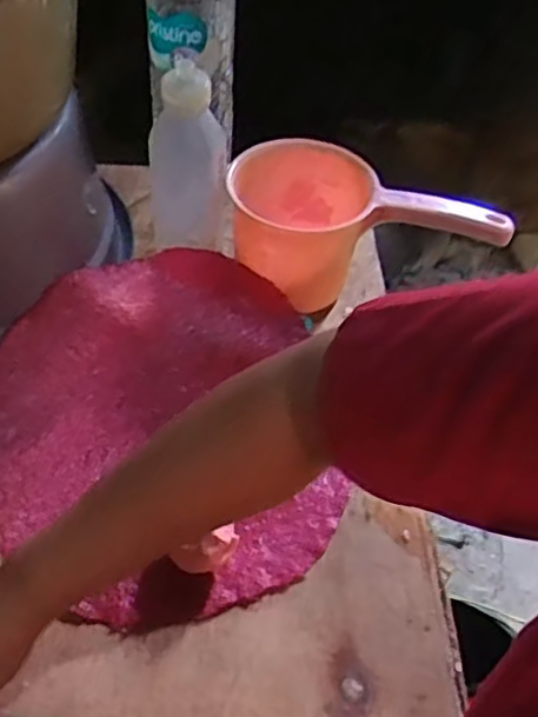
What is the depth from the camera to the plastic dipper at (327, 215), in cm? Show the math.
Edge pixels: (255, 144), (505, 247)
True span parallel to the image plane ≈ 26.0 cm
Apparent span = √((505 − 255)² + (247 − 144)²) = 270 px
Focal length ≈ 720 px
Distance from the camera = focal length × true span ÷ apparent span = 720 × 26.0 ÷ 270 = 69.3 cm
